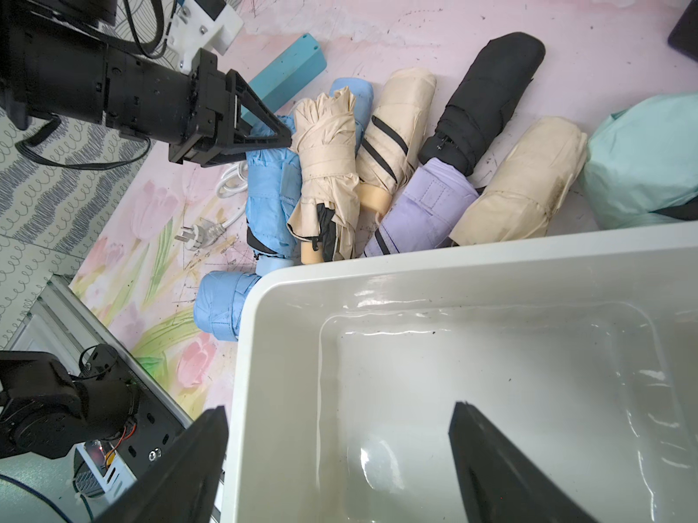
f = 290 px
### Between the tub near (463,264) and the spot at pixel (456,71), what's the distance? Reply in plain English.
A straight line from the tub near (463,264) to the spot at pixel (456,71) would be 32.1 cm long.

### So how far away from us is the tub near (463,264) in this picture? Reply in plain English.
Looking through the camera, the tub near (463,264) is about 17.0 cm away.

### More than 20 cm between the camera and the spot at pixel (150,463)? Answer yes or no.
Yes

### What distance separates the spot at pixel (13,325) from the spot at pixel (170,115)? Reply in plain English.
Going straight from the spot at pixel (13,325) to the spot at pixel (170,115) covers 55.3 cm.

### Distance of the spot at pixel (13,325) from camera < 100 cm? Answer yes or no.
Yes

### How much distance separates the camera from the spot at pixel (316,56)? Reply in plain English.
The distance between the lens and the spot at pixel (316,56) is 42.9 cm.

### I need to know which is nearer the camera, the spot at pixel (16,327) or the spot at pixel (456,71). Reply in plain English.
Of the spot at pixel (16,327) and the spot at pixel (456,71), the camera is closer to the spot at pixel (456,71).

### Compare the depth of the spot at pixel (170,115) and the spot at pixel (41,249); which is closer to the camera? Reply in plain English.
Out of the spot at pixel (170,115) and the spot at pixel (41,249), closest to the camera is the spot at pixel (170,115).

